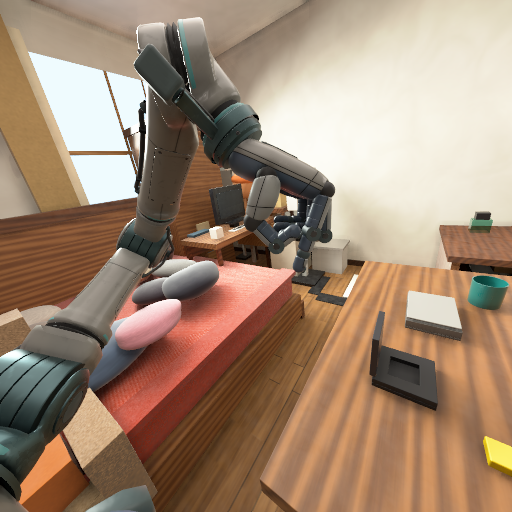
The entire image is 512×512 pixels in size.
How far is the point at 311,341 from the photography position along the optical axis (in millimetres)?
1791

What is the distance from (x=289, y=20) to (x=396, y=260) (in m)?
3.061

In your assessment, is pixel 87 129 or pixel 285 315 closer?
pixel 285 315

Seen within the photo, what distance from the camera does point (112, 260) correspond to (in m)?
0.383

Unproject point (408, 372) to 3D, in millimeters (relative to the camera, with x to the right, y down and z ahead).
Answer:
(434, 332, 603)

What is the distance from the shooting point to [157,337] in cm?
104.8

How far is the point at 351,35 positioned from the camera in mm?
2147

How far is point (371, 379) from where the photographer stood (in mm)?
611

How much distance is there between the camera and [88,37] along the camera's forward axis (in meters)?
2.141

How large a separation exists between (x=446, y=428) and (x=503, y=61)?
109.27 inches

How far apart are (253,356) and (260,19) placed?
11.516 feet

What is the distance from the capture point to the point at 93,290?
33.9 centimetres

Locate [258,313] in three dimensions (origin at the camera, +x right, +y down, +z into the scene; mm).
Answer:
(18, 416, 1535)

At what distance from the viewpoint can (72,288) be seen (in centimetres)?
198.3

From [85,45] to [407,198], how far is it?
12.209ft

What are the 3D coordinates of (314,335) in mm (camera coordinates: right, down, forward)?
(511, 694, 1850)

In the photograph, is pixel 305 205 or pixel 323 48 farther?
pixel 323 48

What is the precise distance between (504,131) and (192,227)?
124.42 inches

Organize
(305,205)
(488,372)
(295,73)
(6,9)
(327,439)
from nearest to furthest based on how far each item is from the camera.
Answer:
(305,205) → (327,439) → (488,372) → (6,9) → (295,73)

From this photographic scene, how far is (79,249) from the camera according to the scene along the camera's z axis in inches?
78.52

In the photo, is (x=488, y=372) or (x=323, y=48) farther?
(x=323, y=48)

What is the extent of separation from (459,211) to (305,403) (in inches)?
104.80

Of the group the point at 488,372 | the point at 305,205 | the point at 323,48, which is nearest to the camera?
the point at 305,205
